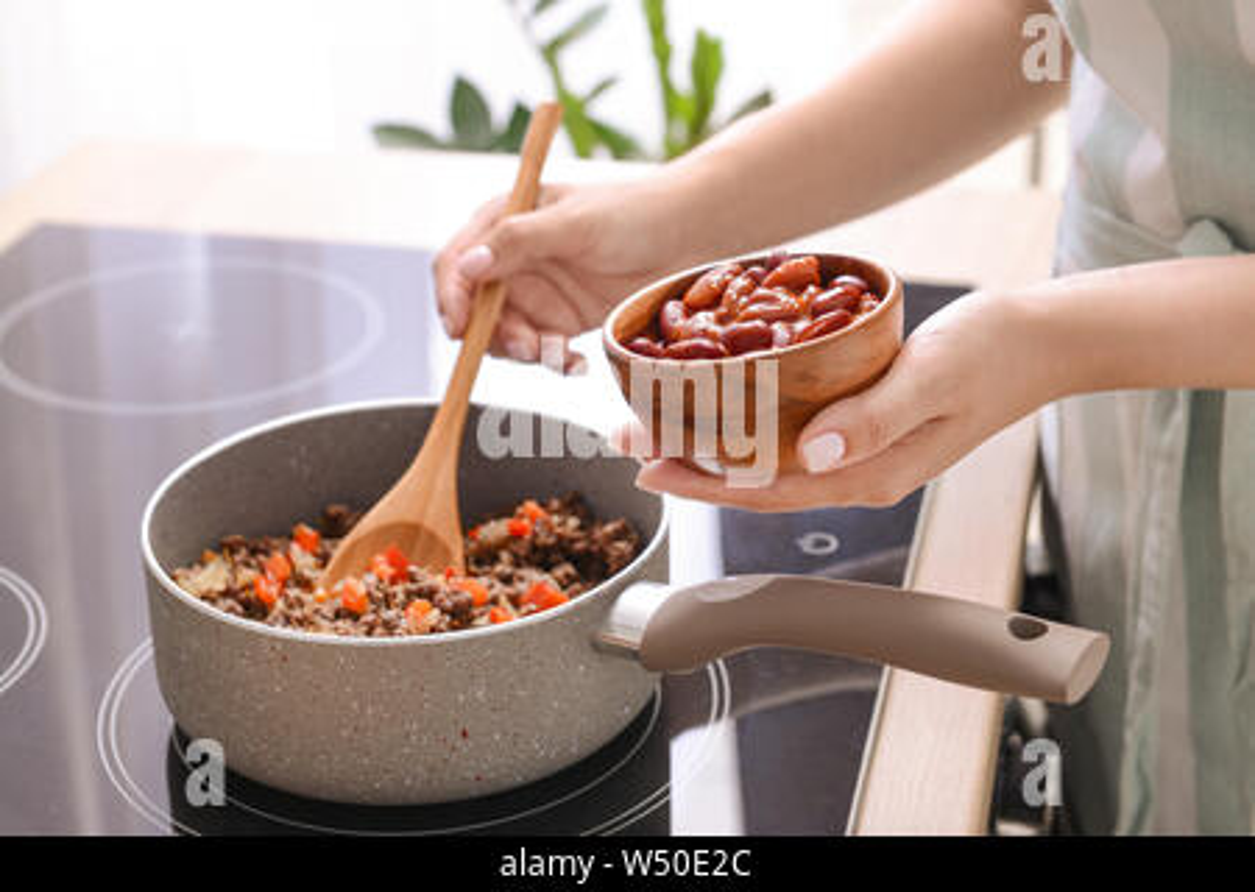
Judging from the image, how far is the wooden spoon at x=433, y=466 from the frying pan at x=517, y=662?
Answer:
approx. 16.8 cm
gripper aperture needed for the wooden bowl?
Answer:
approx. 9.5 cm
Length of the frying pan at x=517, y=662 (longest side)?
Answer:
approx. 34.1 cm
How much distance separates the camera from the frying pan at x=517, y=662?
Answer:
approx. 82.6 cm
